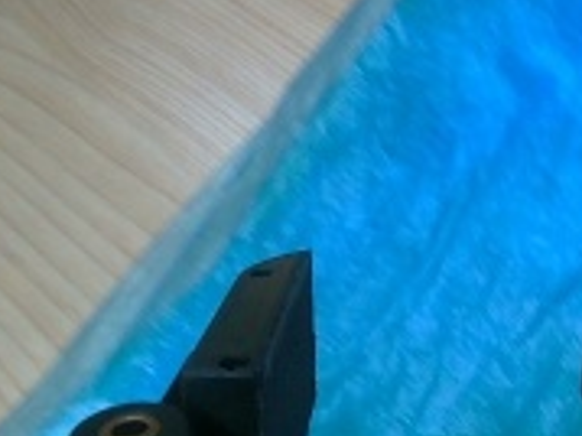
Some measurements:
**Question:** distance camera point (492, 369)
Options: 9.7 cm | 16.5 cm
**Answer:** 16.5 cm

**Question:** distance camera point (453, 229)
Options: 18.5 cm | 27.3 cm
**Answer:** 18.5 cm

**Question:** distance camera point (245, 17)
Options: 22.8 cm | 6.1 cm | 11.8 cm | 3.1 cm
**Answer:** 22.8 cm

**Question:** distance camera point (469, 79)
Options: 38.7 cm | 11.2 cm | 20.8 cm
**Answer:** 20.8 cm

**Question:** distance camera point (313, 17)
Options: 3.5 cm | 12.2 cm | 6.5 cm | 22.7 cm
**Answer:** 22.7 cm

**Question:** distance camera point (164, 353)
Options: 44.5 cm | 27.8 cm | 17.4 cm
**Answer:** 17.4 cm

